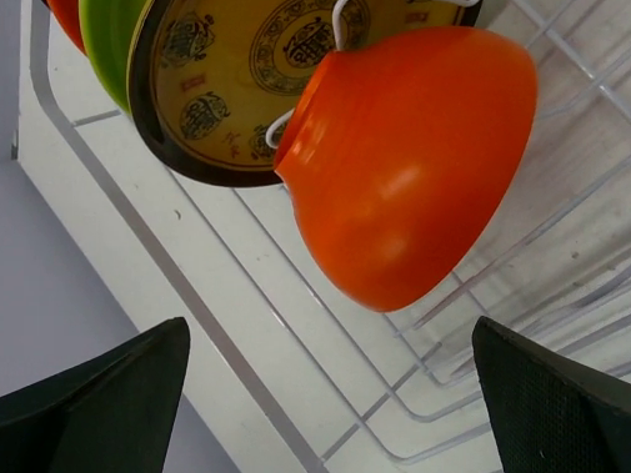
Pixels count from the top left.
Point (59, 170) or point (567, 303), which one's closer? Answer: point (567, 303)
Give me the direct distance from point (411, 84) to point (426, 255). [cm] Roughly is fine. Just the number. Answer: 5
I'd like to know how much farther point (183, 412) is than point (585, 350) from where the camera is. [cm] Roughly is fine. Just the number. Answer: 37
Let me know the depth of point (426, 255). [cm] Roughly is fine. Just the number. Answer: 15
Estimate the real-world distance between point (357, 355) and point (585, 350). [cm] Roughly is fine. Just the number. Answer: 16
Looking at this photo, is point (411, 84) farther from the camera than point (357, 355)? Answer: no
